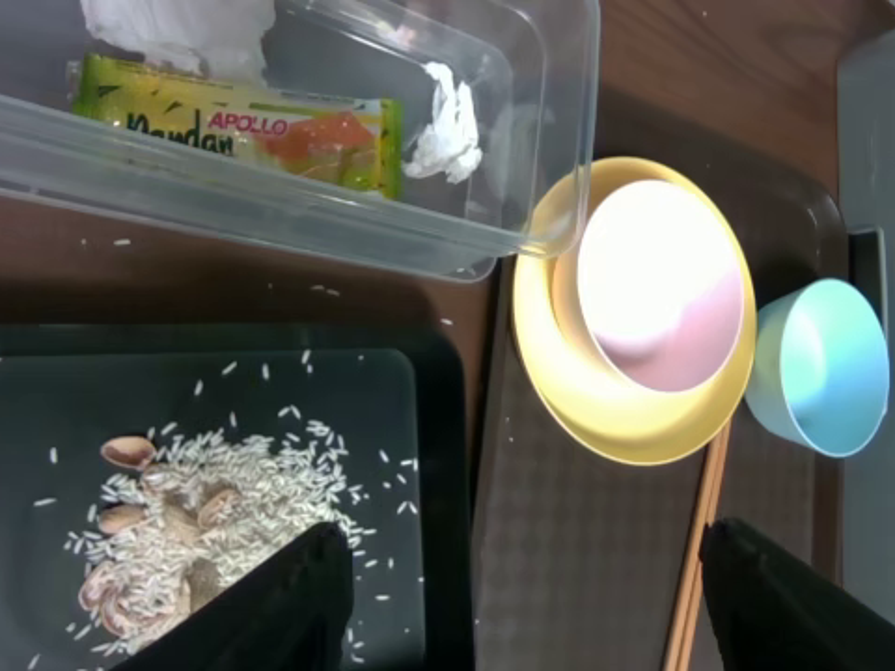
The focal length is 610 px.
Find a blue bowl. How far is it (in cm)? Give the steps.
Pixel: (817, 394)
Endpoints: (808, 447), (836, 279)
Size in the image = √((836 - 808)² + (447 - 279)²) = 170 px
Actual size ≈ 11.8 cm
Depth = focal length × actual size / size in the image = 610 × 11.8 / 170 = 42.3 cm
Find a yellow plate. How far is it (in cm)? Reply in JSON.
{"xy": [642, 427], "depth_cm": 37.5}
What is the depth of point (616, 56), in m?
0.398
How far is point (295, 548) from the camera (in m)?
0.081
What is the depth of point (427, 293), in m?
0.322
